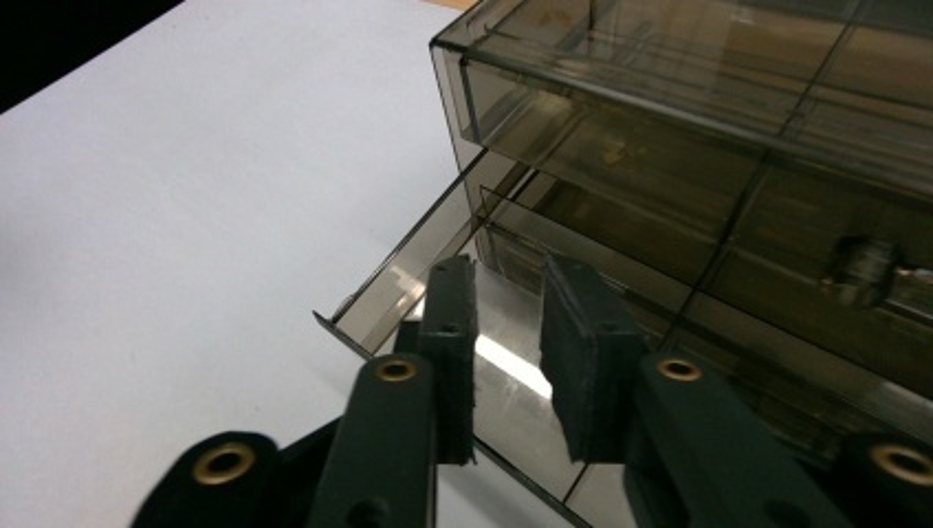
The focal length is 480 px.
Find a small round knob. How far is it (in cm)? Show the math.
Location: (863, 265)
Opposite edges: (846, 304), (876, 238)
Size in the image = √((876 - 846)² + (304 - 238)²) = 72 px
True size ≈ 1.3 cm
Distance = focal length · true size / size in the image = 480 · 1.3 / 72 = 8.7 cm
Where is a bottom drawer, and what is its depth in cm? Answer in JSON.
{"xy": [410, 273], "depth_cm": 14.9}
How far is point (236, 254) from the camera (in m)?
0.237
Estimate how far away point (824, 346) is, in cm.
11.2
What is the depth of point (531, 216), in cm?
15.6
